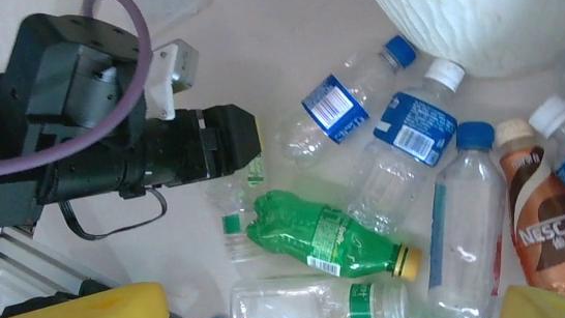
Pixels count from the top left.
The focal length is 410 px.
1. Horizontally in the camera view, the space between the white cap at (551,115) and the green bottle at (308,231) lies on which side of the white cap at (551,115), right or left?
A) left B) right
A
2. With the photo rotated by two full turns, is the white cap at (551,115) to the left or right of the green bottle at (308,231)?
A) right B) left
A
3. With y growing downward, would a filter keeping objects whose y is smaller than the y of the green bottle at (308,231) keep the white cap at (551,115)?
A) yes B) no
A
